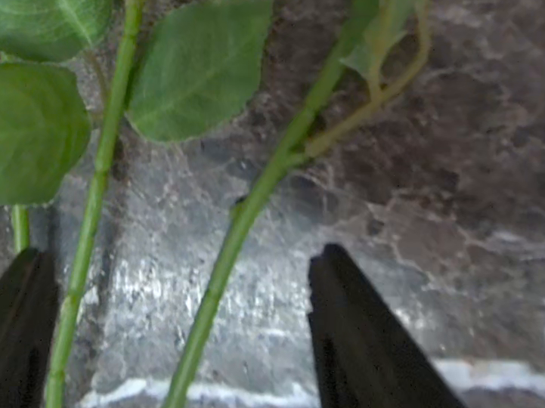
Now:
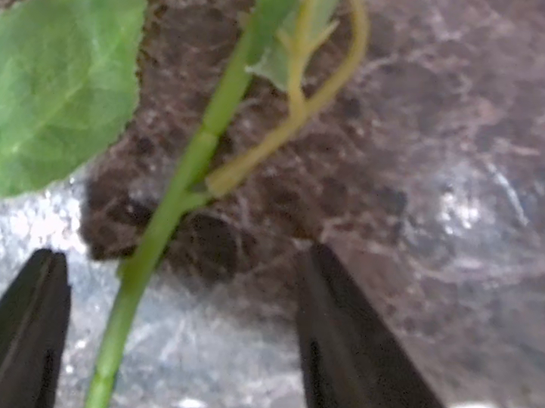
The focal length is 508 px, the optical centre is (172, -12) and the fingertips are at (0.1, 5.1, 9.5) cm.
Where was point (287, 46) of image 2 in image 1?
[370, 44]
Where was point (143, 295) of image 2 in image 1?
[247, 236]
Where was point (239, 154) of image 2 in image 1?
[329, 129]
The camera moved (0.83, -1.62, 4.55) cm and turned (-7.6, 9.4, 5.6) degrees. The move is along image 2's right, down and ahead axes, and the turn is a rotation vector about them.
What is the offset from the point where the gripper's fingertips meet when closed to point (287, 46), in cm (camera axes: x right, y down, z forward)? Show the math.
Same point in image 1: (370, 44)
Lens distortion: small
Without the rotation = (370, 44) rotated by (7.6, -9.4, -5.6) degrees = (280, -39)
Shift in y = -39 − 46 = -85 px
Pixels from centre = -39 − (-12) = -27 px
Depth = (focal length × move down − pixels from centre × move ahead) / shift = (508 × (-1.62) − (-27) × 4.55) / (-85) = (-822.96 − (-122.85)) / (-85) = -700.11 / (-85) = 8.2 cm
Right of the camera = (x − centre x) × depth / focal length = (287 − 172) × 8.2 / 508 = 1.9 cm
Down from the camera = (y − centre y) × depth / focal length = (46 − (-12)) × 8.2 / 508 = 0.9 cm
From the fingertips = (right, down, depth) − fingertips = (1.9, 0.9, 8.2) − (0.1, 5.1, 9.5) = (1.8, -4.2, -1.3) cm
If I closed now, would that point be between the fingertips? no
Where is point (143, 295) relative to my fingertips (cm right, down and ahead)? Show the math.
Same point in image 1: (247, 236)
Lens distortion: small
Without the rotation = (247, 236) rotated by (7.6, -9.4, -5.6) degrees = (181, 151)
Shift in y = 151 − 295 = -144 px
Pixels from centre = 151 − (-12) = 163 px
Depth = (focal length × move down − pixels from centre × move ahead) / shift = (508 × (-1.62) − 163 × 4.55) / (-144) = (-822.96 − 741.65) / (-144) = -1564.61 / (-144) = 10.9 cm
Right of the camera ≈ -0.6 cm
Down from the camera ≈ 6.2 cm
From the fingertips = (right, down, depth) − fingertips = (-0.6, 6.2, 10.9) − (0.1, 5.1, 9.5) = (-0.7, 1.1, 1.4) cm
If I closed now, would that point be between the fingertips? maybe
